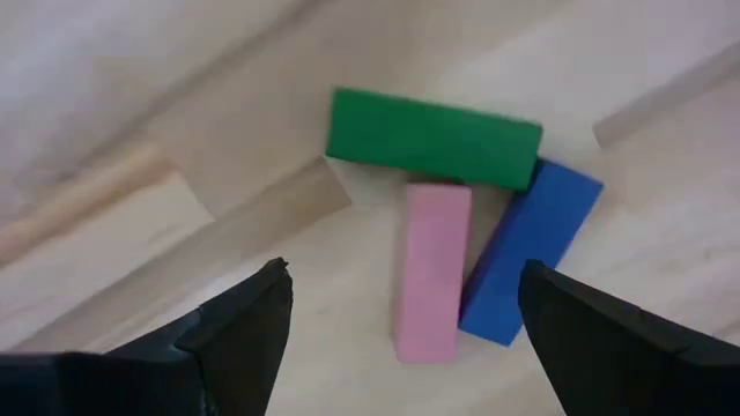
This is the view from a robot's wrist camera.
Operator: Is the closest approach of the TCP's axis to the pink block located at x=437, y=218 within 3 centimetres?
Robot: yep
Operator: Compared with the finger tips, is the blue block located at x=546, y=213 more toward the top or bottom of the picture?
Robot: top
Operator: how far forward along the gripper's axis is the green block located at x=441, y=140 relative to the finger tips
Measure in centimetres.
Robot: 3.5 centimetres
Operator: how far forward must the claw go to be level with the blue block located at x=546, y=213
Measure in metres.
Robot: 0.033 metres
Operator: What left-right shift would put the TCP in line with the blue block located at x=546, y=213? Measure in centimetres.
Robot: 5.4 centimetres right
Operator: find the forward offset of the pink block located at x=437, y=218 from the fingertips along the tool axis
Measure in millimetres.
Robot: 34 millimetres
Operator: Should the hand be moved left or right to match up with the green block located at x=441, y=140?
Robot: right
